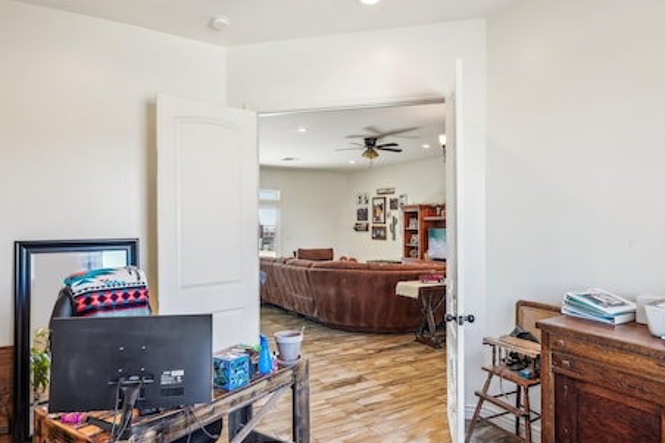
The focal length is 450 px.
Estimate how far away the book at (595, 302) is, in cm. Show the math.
Edges: (564, 294), (635, 308)
Actual span ≈ 34.2 cm
Apparent span = √((635 − 564)² + (308 − 294)²) = 72 px
Depth = focal length × actual span / apparent span = 450 × 34.2 / 72 = 213.8 cm
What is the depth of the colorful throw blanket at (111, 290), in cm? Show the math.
Edges: (63, 289), (146, 277)
Actual span ≈ 39.0 cm
Apparent span = √((146 − 63)² + (289 − 277)²) = 84 px
Depth = focal length × actual span / apparent span = 450 × 39.0 / 84 = 208.9 cm
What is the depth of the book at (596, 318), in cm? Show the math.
Edges: (560, 313), (634, 319)
Actual span ≈ 34.0 cm
Apparent span = √((634 − 560)² + (319 − 313)²) = 74 px
Depth = focal length × actual span / apparent span = 450 × 34.0 / 74 = 206.8 cm
